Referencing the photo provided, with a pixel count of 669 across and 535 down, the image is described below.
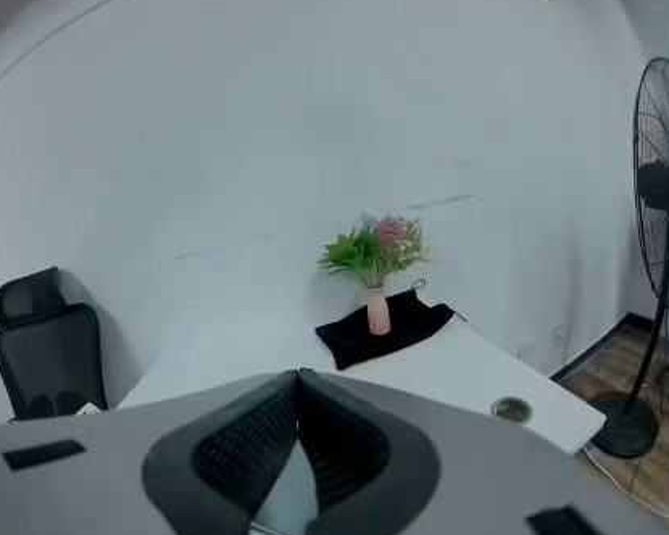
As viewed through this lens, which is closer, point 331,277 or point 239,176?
point 239,176

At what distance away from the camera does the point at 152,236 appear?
0.583 metres

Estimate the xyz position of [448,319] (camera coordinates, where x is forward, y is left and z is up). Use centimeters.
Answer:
(60.2, -29.4, -13.5)

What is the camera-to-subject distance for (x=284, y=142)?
607 mm

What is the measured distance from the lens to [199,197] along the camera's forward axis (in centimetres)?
59.1

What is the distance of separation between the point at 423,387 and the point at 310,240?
450 millimetres

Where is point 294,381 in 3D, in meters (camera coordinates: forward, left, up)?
(0.104, 0.017, -0.052)

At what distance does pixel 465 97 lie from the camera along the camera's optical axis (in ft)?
2.216

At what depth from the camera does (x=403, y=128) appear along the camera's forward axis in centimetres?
65.9

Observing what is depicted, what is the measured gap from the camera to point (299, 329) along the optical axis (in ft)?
2.338

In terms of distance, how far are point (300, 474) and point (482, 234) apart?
83.2cm

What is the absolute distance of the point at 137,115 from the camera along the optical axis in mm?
502

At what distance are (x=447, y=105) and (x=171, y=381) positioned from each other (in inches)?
45.19

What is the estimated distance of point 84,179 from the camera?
50.0 centimetres

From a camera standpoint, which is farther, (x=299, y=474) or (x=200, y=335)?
(x=200, y=335)

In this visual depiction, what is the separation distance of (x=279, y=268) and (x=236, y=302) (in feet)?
0.534
